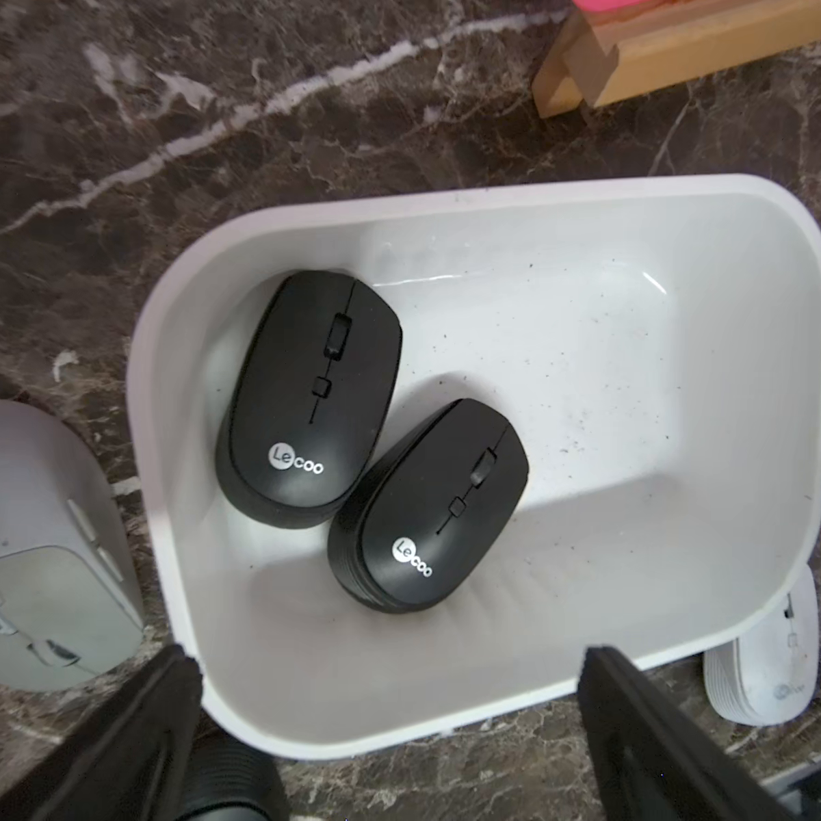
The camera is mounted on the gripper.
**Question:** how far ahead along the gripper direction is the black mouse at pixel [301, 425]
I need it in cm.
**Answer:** About 8.9 cm

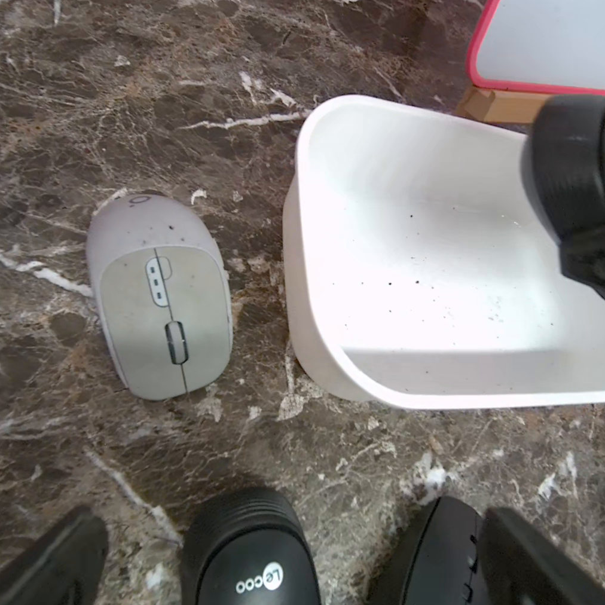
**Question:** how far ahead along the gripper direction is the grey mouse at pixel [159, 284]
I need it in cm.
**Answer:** About 10.7 cm

